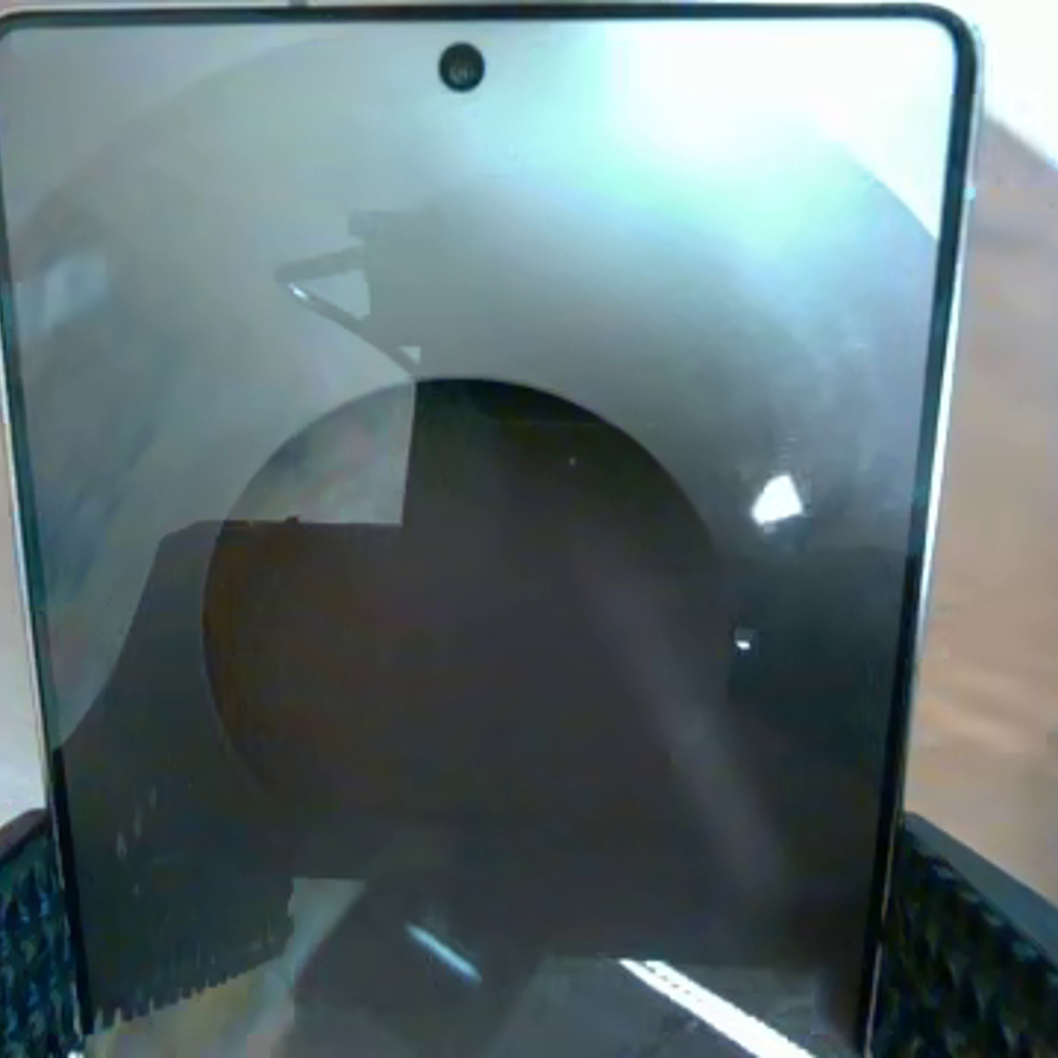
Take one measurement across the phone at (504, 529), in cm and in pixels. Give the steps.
True size: about 8.1 cm
Endpoints: (19, 529), (930, 529)
Size in the image = 930 - 19 = 911 px
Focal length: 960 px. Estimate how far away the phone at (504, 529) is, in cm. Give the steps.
Depth = focal length * true size / size in the image = 960 * 8.1 / 911 = 8.5 cm
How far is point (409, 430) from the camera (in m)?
0.083
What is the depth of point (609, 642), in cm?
8.8
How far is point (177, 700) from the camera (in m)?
0.088
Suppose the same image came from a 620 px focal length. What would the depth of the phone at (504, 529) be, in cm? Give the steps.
Depth = focal length * true size / size in the image = 620 * 8.1 / 911 = 5.5 cm
